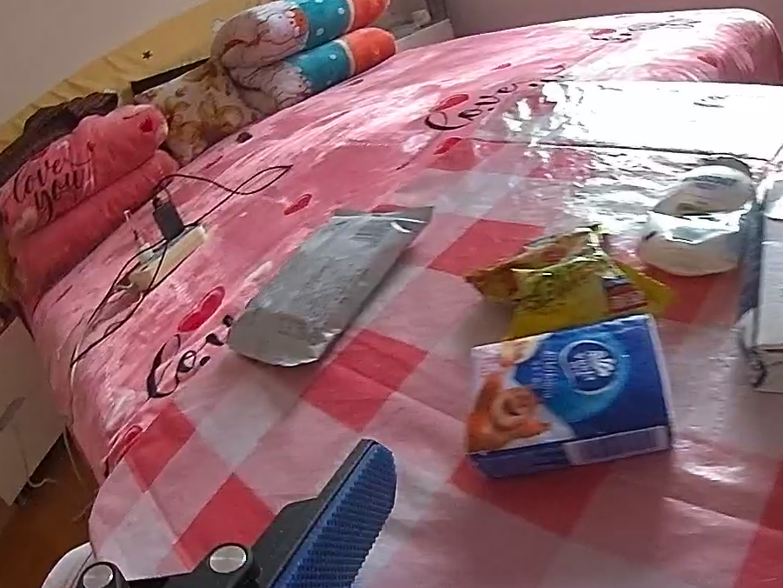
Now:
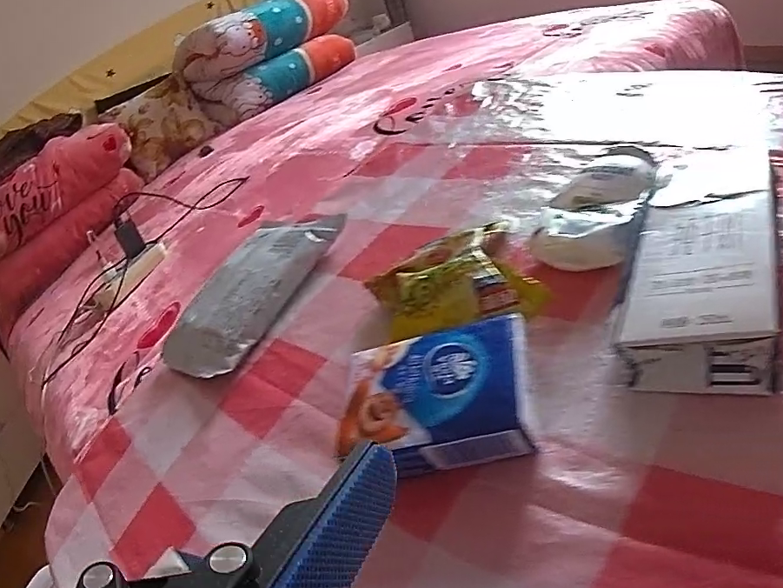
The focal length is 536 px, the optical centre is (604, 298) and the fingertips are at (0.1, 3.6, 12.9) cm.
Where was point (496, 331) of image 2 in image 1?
[632, 330]
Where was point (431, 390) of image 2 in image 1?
[572, 387]
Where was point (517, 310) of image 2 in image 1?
[647, 310]
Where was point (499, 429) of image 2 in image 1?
[647, 425]
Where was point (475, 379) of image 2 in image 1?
[618, 377]
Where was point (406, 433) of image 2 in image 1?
[547, 428]
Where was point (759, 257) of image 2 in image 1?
out of view
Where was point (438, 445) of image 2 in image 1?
[582, 441]
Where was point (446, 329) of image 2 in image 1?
[576, 326]
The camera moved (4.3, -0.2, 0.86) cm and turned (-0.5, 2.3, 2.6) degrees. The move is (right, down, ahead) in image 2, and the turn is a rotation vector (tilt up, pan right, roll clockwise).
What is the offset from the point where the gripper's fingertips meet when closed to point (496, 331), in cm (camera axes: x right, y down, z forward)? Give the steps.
Match in image 1: (632, 330)
Lens distortion: small
Without the rotation = (632, 330) rotated by (0.5, -2.3, -2.6) degrees = (612, 324)
Shift in x = 612 - 496 = 116 px
Pixels from centre = 612 - 604 = 8 px
Depth = (focal length * move right - pixels from centre * move ahead) / shift = (536 * 4.3 - 8 * 0.86) / 116 = (2304.8 - 6.88) / 116 = 2297.92 / 116 = 19.8 cm
Right of the camera = (x - centre x) * depth / focal length = (496 - 604) * 19.8 / 536 = -4.0 cm
Down from the camera = (y - centre y) * depth / focal length = (331 - 298) * 19.8 / 536 = 1.2 cm
From the fingertips = (right, down, depth) - fingertips = (-4.0, 1.2, 19.8) - (0.1, 3.6, 12.9) = (-4.1, -2.4, 6.9) cm
Would closing now pinch that exact spot? no
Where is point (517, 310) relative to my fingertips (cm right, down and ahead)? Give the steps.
Match in image 1: (647, 310)
Lens distortion: small
Without the rotation = (647, 310) rotated by (0.5, -2.3, -2.6) degrees = (626, 304)
Shift in x = 626 - 517 = 109 px
Pixels from centre = 626 - 604 = 22 px
Depth = (focal length * move right - pixels from centre * move ahead) / shift = (536 * 4.3 - 22 * 0.86) / 109 = (2304.8 - 18.92) / 109 = 2285.88 / 109 = 21.0 cm
Right of the camera = (x - centre x) * depth / focal length = (517 - 604) * 21.0 / 536 = -3.4 cm
Down from the camera = (y - centre y) * depth / focal length = (310 - 298) * 21.0 / 536 = 0.5 cm
From the fingertips = (right, down, depth) - fingertips = (-3.4, 0.5, 21.0) - (0.1, 3.6, 12.9) = (-3.5, -3.1, 8.1) cm
Would closing now pinch that exact spot? no
